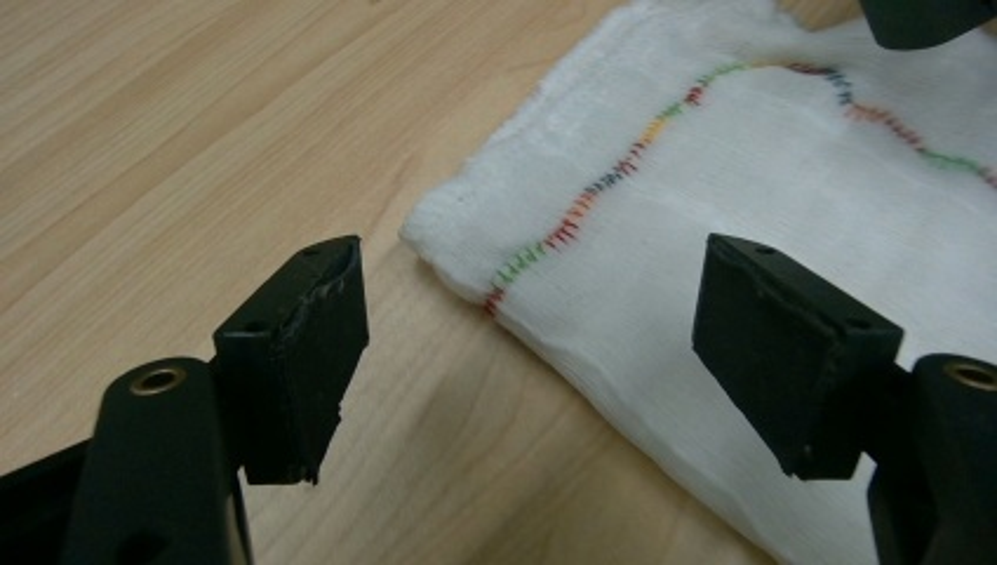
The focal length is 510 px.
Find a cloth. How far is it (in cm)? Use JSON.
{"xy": [725, 123], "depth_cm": 15.4}
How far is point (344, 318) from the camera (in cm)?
9.0
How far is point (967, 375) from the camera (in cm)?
6.6
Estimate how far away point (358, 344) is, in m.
0.097
